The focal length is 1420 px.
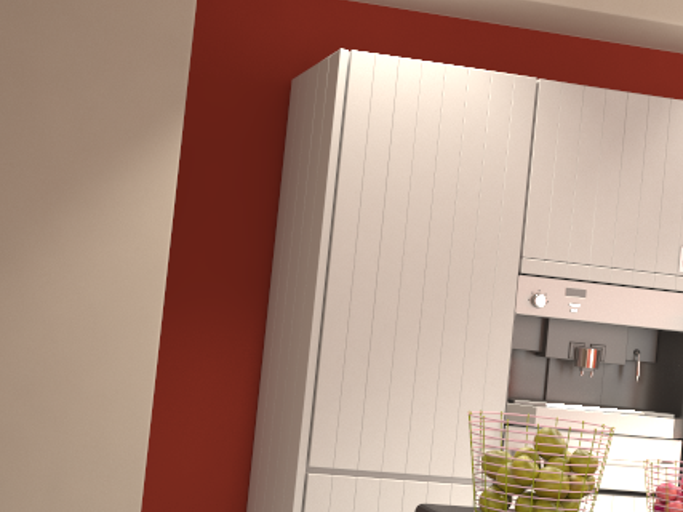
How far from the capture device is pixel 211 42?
4.99 meters

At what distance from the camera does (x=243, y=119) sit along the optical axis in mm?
5016

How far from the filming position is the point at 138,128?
4.50 metres

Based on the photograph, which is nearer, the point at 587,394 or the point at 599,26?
the point at 587,394

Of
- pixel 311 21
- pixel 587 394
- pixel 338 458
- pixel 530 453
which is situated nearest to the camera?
pixel 530 453

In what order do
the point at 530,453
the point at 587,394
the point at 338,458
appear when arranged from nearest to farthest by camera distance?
the point at 530,453 < the point at 338,458 < the point at 587,394

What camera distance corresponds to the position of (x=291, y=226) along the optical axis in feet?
15.6

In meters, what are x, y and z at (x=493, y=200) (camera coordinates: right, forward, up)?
(0.48, 4.46, 0.17)

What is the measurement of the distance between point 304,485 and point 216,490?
28.7 inches

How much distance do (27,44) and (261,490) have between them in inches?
64.9

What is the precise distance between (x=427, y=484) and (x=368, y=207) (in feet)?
2.87

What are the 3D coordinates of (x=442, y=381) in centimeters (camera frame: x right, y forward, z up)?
(31, 441, -39)

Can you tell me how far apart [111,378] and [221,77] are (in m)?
1.18

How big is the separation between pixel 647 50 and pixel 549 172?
1.15 meters

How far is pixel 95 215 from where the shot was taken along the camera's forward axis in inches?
176

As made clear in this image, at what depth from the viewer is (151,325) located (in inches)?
177

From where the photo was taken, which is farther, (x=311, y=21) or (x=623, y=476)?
(x=311, y=21)

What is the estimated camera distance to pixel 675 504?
10.3 feet

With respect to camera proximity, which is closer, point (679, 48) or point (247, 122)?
point (247, 122)

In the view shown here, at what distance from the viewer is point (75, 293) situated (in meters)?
4.44

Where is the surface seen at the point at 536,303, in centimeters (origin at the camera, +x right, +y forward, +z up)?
(62, 448, -15)

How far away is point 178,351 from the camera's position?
4.95m

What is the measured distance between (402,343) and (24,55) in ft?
4.84
